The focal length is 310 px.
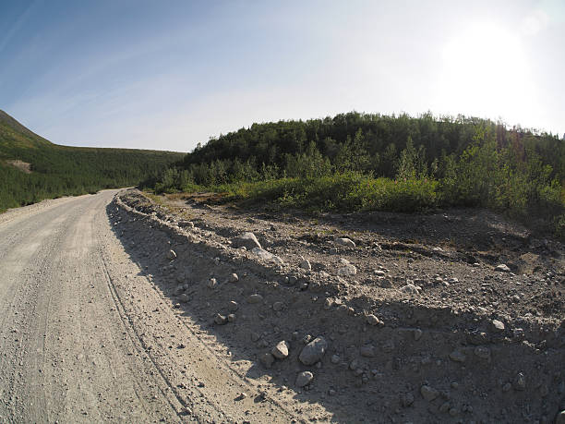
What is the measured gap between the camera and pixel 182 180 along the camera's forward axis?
1866cm

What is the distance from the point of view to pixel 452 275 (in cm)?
381

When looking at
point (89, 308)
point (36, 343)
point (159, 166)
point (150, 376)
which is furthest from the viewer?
point (159, 166)

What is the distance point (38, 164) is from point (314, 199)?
156 ft

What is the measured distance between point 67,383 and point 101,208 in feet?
45.6

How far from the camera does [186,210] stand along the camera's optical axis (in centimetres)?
1000

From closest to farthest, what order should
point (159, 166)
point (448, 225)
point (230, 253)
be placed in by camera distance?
point (230, 253), point (448, 225), point (159, 166)

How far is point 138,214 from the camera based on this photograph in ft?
31.3

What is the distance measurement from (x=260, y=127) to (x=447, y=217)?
2019 centimetres

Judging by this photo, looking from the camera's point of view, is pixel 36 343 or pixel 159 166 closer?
pixel 36 343

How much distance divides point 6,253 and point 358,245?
7205 millimetres

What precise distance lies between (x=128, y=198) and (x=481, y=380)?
1642 centimetres

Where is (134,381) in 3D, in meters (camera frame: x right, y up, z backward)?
(-1.23, -1.41, -2.61)

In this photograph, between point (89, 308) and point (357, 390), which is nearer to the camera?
point (357, 390)

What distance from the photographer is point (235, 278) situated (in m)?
4.12

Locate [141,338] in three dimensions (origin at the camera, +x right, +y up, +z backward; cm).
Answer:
(-145, -130, -322)

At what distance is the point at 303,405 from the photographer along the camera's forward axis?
2.35 meters

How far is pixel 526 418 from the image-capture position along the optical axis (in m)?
2.07

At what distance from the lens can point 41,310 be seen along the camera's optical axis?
385cm

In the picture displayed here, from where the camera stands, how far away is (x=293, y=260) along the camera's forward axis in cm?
456

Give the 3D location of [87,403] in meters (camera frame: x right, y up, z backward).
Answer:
(-1.48, -1.45, -2.38)

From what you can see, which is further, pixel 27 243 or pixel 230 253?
pixel 27 243

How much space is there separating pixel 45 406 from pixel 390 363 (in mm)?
2675
